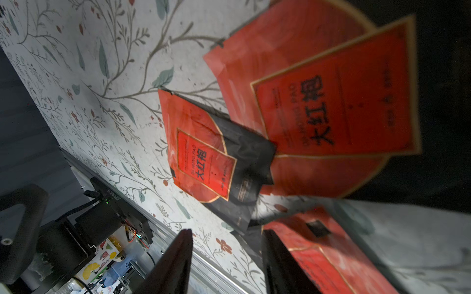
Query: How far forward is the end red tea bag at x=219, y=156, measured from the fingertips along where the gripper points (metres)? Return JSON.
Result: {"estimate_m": 0.030}
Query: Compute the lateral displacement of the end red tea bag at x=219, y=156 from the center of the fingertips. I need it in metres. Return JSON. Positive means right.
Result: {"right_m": -0.006}
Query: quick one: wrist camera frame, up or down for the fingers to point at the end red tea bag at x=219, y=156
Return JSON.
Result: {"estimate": "up"}
